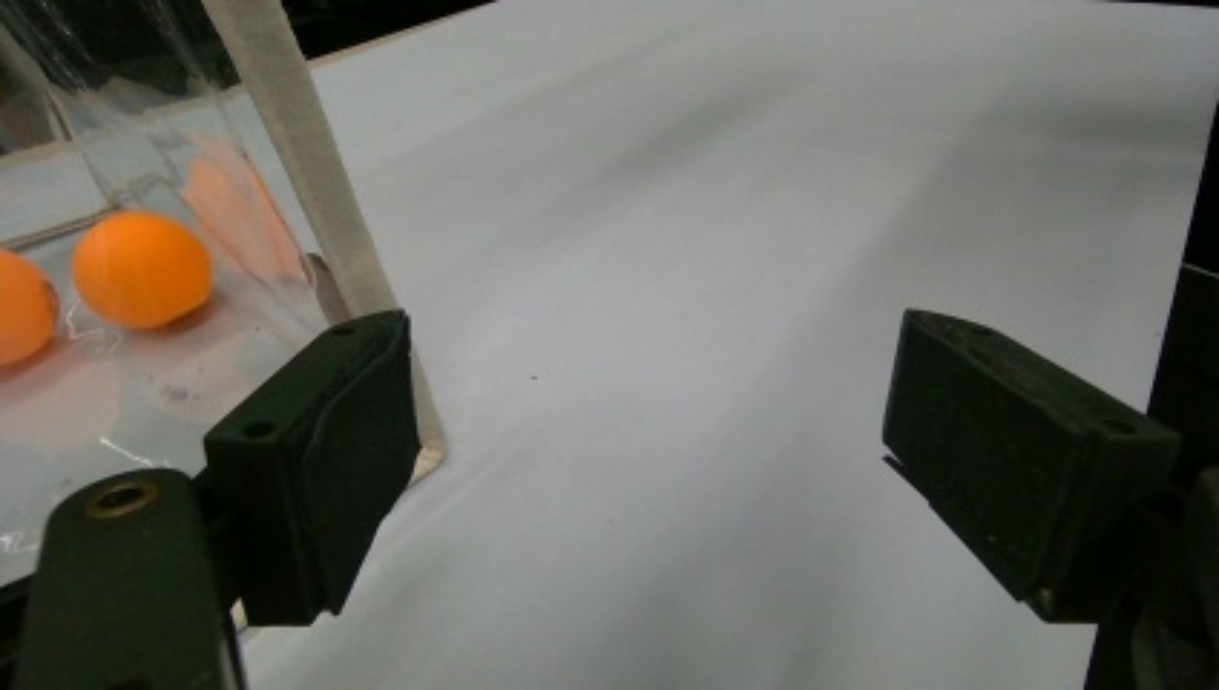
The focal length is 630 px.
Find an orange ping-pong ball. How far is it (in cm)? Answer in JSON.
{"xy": [27, 294], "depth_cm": 19.6}
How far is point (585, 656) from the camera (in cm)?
13.1
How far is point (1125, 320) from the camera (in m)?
0.203
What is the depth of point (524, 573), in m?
0.146
